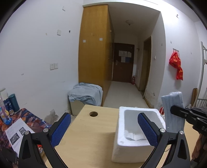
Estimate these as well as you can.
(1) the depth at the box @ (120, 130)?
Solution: 7.8 inches.
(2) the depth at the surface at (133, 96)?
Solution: 101.7 inches.
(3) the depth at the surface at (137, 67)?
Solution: 133.0 inches.
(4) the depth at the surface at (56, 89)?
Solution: 41.6 inches.
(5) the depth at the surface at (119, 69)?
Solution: 156.9 inches.
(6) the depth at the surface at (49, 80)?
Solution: 35.2 inches.
